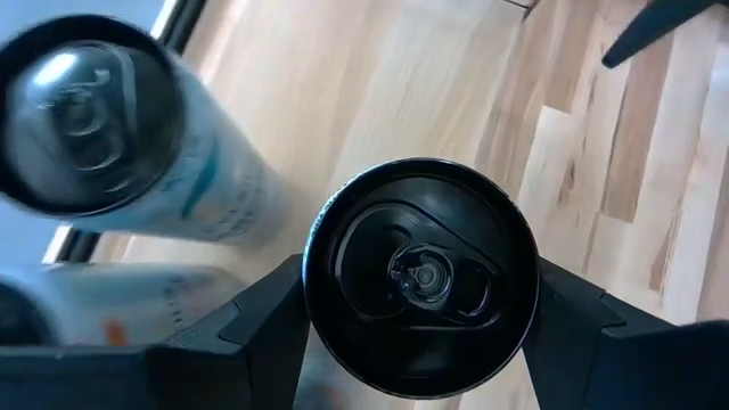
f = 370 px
Pixel (x=664, y=26) lies at roughly 11.9 cm from the camera.
Pixel (x=574, y=372) is at a depth of 6.8 cm.
The black-topped can near (x=422, y=279) has a depth from the camera of 9.0 cm.
